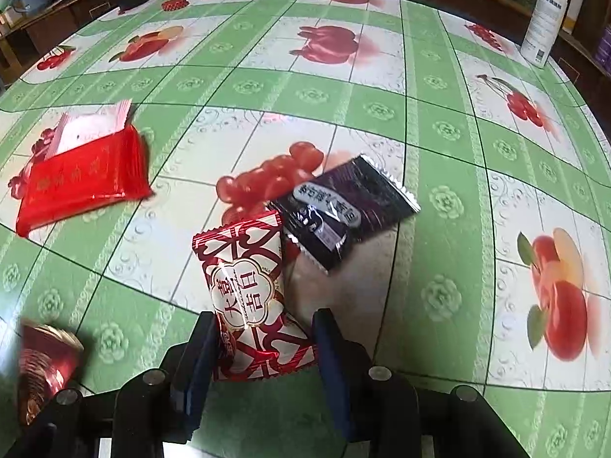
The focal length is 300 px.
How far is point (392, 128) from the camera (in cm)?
17.6
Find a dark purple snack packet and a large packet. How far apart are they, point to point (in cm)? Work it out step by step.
Dark purple snack packet: pixel (354, 201), depth ≈ 13.3 cm
Large packet: pixel (262, 343), depth ≈ 11.3 cm
Offset in the image plane ≈ 7.2 cm
Depth offset = 13.3 - 11.3 = 2.0 cm
Distance = √(offset in the image plane² + depth offset²) = √(7.2² + 2.0²) = 7.5 cm
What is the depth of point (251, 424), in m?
0.107
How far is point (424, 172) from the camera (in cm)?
15.7
